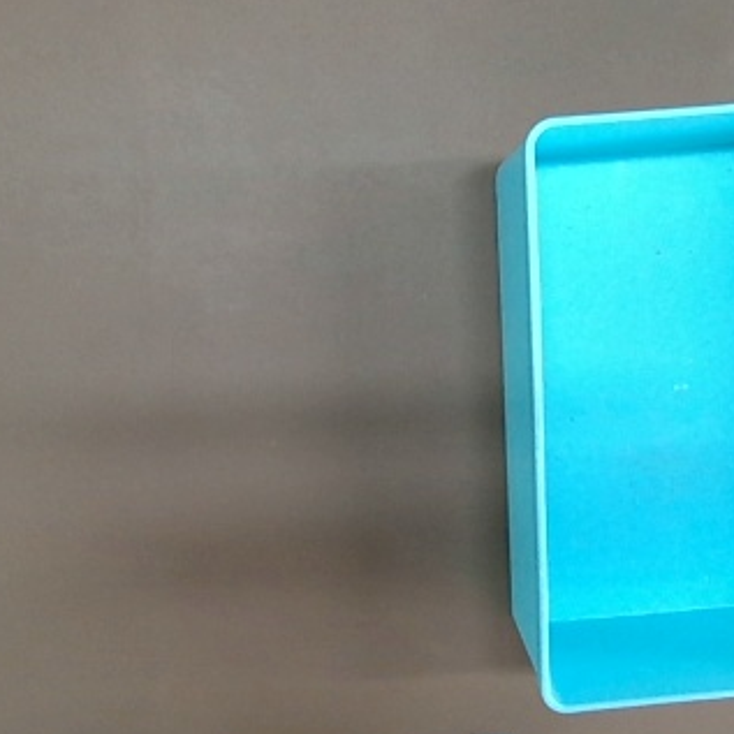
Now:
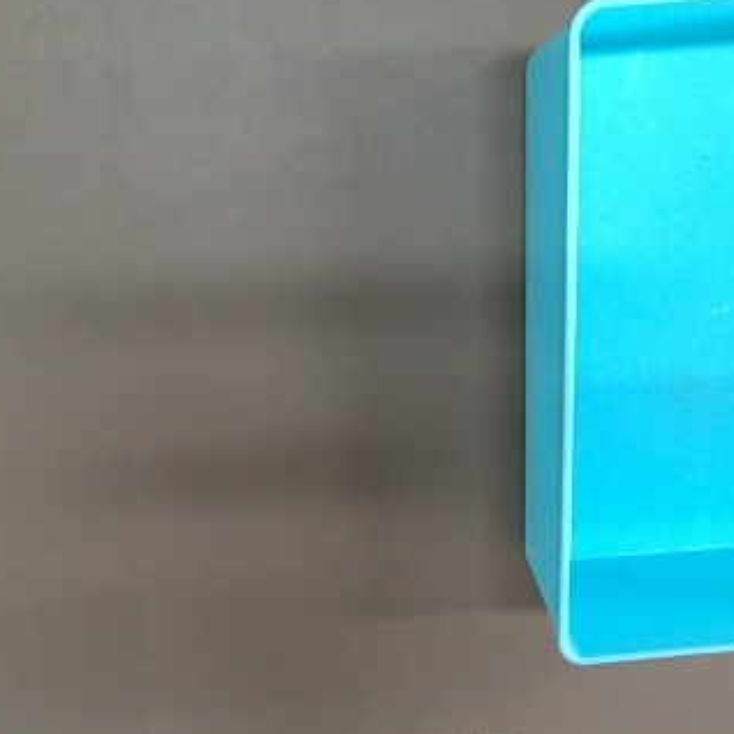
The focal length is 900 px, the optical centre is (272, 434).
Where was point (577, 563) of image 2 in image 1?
[556, 624]
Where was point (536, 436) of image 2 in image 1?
[515, 503]
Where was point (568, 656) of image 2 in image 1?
[551, 705]
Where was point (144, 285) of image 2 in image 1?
[159, 369]
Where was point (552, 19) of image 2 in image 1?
[515, 136]
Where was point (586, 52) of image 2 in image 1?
[541, 164]
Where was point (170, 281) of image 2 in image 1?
[182, 365]
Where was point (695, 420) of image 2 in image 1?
[663, 490]
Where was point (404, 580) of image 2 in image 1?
[398, 642]
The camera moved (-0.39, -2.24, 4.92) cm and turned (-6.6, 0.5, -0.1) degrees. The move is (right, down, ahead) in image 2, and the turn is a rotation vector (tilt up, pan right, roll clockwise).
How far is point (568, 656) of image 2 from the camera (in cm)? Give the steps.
Match in image 1: (551, 705)
Lens distortion: small
Corrected for the turn = (551, 705) rotated by (6.6, -0.5, 0.1) degrees = (535, 595)
Parallax in y = 595 − 656 = -61 px
Pixels from centre = 595 − 434 = 161 px
Depth = (focal length × move down − pixels from centre × move ahead) / parallax = (900 × (-2.24) − 161 × 4.92) / (-61) = (-2016 − 792.12) / (-61) = -2808.12 / (-61) = 46.0 cm
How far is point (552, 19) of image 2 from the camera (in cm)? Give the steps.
Match in image 1: (515, 136)
Lens distortion: small
Corrected for the turn = (515, 136) rotated by (6.6, -0.5, 0.1) degrees = (518, 17)
Parallax in x = 518 − 552 = -34 px
Pixels from centre = 518 − 272 = 246 px
Depth = (focal length × move right − pixels from centre × move ahead) / parallax = (900 × (-0.39) − 246 × 4.92) / (-34) = (-351 − 1210.32) / (-34) = -1561.32 / (-34) = 45.9 cm
